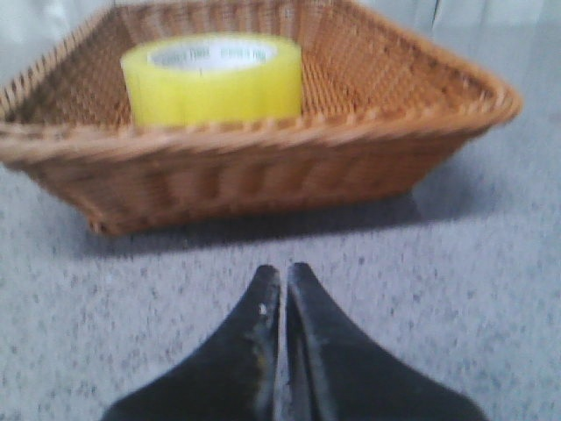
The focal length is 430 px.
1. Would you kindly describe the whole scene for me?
A brown woven basket holding a yellow roll of tape sits on a grey speckled surface. The dark fingers of a gripper reach in from the bottom of the picture, with nothing held between them.
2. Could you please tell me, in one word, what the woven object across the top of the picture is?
Basket
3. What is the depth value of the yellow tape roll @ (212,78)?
Approximately 22.2 cm.
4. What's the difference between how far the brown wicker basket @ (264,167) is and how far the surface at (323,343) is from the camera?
Approximately 10.8 cm.
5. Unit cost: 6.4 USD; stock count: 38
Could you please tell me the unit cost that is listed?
It is 6.4 USD.
